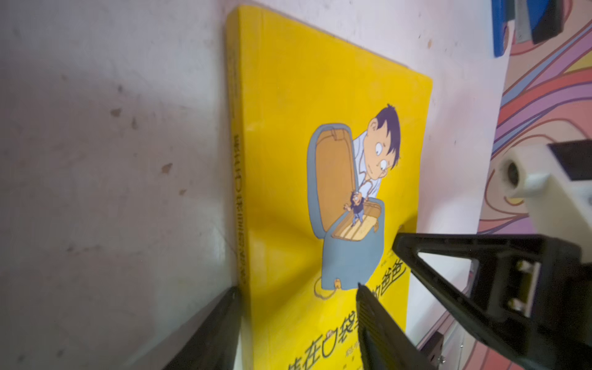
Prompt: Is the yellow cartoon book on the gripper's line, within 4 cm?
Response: Nope.

